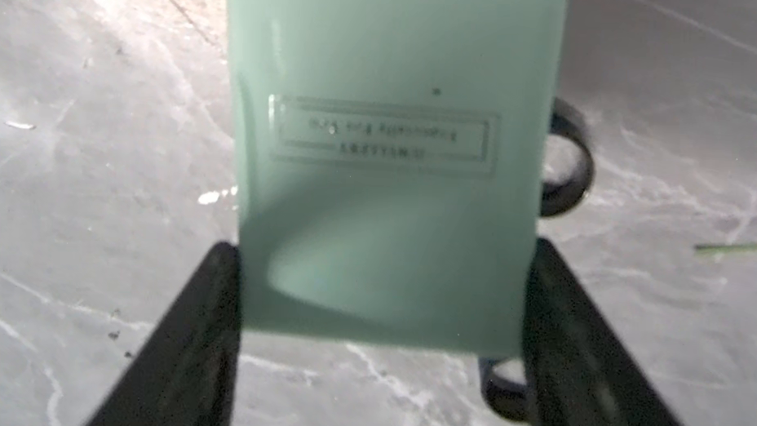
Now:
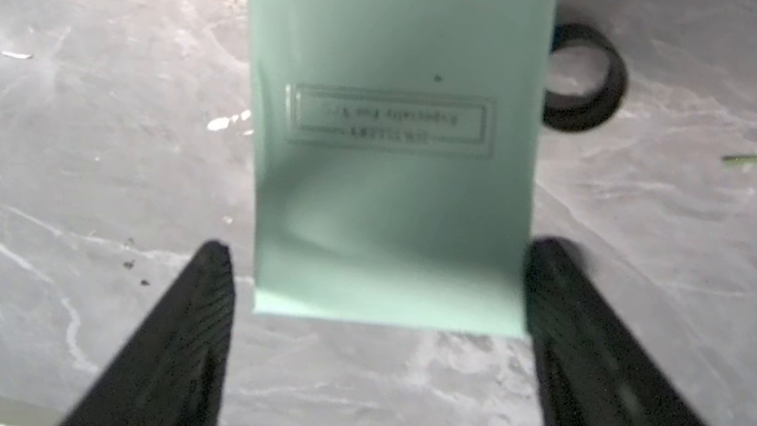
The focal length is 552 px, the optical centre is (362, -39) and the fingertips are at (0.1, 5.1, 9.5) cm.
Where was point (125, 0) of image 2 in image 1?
[126, 77]
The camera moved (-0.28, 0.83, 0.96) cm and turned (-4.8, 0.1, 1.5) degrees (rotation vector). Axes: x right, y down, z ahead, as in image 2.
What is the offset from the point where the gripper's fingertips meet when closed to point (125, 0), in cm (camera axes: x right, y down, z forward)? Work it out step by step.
Match in image 1: (126, 77)
Lens distortion: small, but non-square pixels can throw off triangulation
Depth ≈ 12.8 cm
Right of the camera = (x - centre x) × depth / focal length = (125 - 362) × 12.8 / 552 = -5.5 cm
Down from the camera = (y - centre y) × depth / focal length = (0 - (-39)) × 12.8 / 552 = 0.9 cm
Offset = (right, down, depth) - fingertips = (-5.5, 0.9, 12.8) - (0.1, 5.1, 9.5) = (-5.6, -4.2, 3.3) cm
Between the fingers? no
